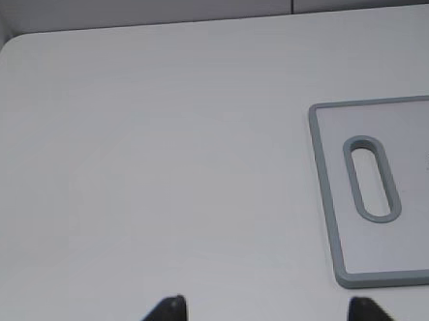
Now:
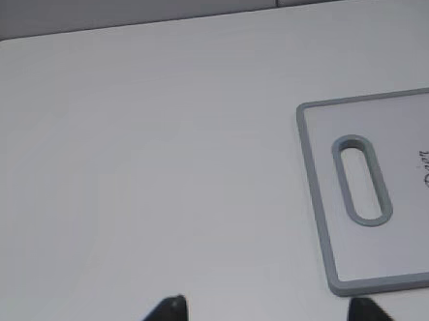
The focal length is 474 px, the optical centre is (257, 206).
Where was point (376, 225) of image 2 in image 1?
[384, 222]
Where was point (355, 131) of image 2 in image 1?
[367, 133]
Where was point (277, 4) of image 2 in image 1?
[292, 10]
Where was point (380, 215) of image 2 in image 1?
[388, 212]
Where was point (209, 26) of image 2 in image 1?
[226, 29]
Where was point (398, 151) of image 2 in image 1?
[408, 153]
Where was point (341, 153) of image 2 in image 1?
[352, 153]
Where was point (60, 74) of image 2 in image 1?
[78, 68]
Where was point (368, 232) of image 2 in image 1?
[376, 228]
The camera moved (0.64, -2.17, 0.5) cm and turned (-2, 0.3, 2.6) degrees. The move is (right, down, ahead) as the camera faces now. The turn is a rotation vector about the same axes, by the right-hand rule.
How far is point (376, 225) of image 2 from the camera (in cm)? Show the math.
Same point in image 1: (384, 222)
Lens distortion: small
With the camera's turn undone = (384, 222) rotated by (2, -0.3, -2.6) degrees = (382, 200)
Shift in y = 200 − 225 = -25 px
Pixels from centre = 200 − 206 = -6 px
Depth = (focal length × move down − pixels from centre × move ahead) ÷ shift = (474 × (-2.17) − (-6) × 0.5) ÷ (-25) = (-1028.58 − (-3)) ÷ (-25) = -1025.58 ÷ (-25) = 41.0 cm
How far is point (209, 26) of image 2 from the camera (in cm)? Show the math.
Same point in image 1: (226, 29)
Lens distortion: small
With the camera's turn undone = (226, 29) rotated by (2, -0.3, -2.6) degrees = (215, 11)
Shift in y = 11 − 26 = -15 px
Pixels from centre = 11 − 206 = -195 px
Depth = (focal length × move down − pixels from centre × move ahead) ÷ shift = (474 × (-2.17) − (-195) × 0.5) ÷ (-15) = (-1028.58 − (-97.5)) ÷ (-15) = -931.08 ÷ (-15) = 62.1 cm
